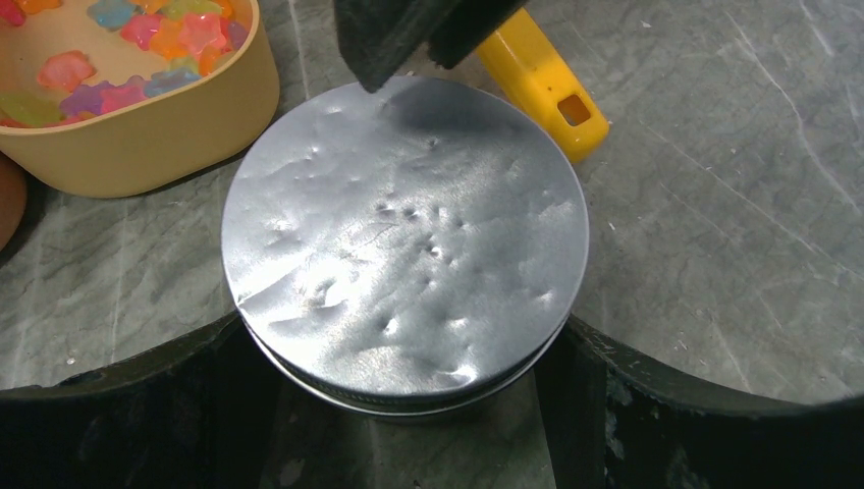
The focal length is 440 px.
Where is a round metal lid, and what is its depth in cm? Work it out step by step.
Location: (406, 218)
Edge pixels: (222, 238), (587, 238)
Size in pixels = 587 - 222 = 365 px
Actual size: about 7.8 cm
Distance from the camera = focal length * actual size / size in pixels = 440 * 7.8 / 365 = 9.4 cm
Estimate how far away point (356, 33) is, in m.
0.089
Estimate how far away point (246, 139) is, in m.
0.173
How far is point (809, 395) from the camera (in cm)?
14.8
